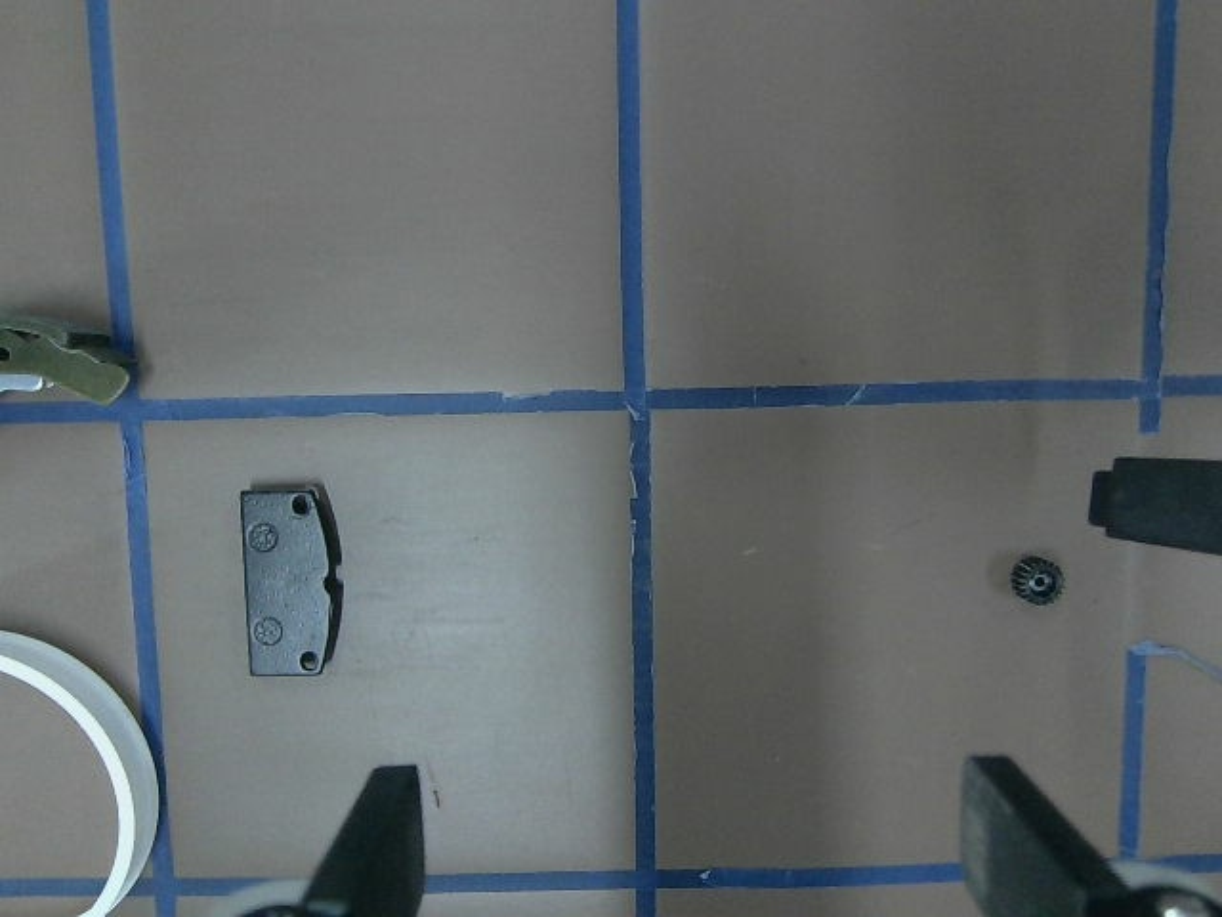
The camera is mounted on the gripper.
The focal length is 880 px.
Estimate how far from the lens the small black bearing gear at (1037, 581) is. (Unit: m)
about 0.422 meters
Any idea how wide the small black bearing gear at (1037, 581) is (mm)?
about 24 millimeters
